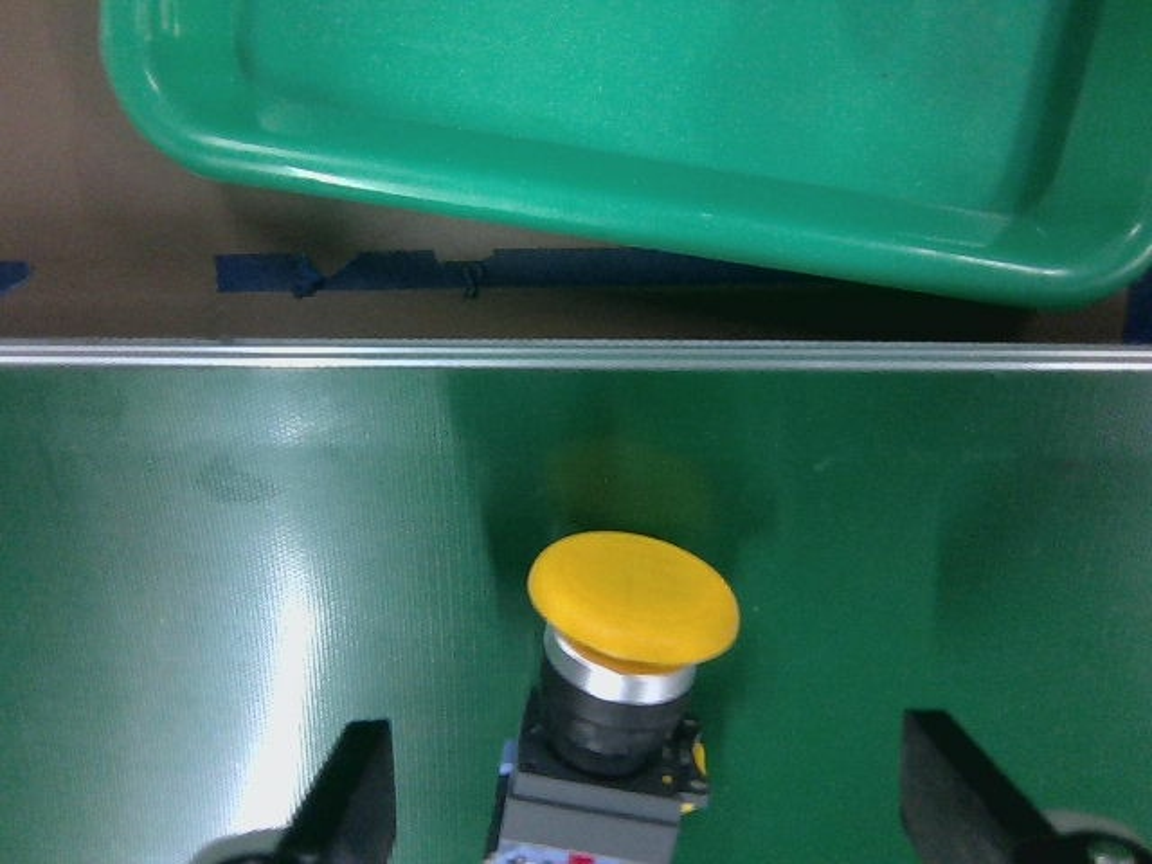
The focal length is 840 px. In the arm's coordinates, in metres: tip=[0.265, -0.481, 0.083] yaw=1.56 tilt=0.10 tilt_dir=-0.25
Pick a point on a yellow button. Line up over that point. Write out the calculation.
Yellow button: at (634, 598)
Going straight down, the gripper lands at: (641, 733)
Gap right in the image ≈ -0.001 m
Gap up in the image ≈ 0.028 m
Image right, in the arm's axes = (cos(yaw), sin(yaw)) = (cos(1.56), sin(1.56)) = (0.011, 1.000)
Image up, in the arm's axes = (-sin(yaw), cos(yaw)) = (-1.000, 0.011)
Move = gap right × image right + gap up × image up = -0.001 × (0.011, 1.000) + 0.028 × (-1.000, 0.011) = (-0.028, -0.001) m
New position = tip + move = (0.265, -0.481) + (-0.028, -0.001) = (0.237, -0.482) m
Distance to move = √((-0.028)² + (-0.001)²) = 0.028 m
Lined up before the move (within 0.02 m)? 0.028 ≥ 0.02, so no
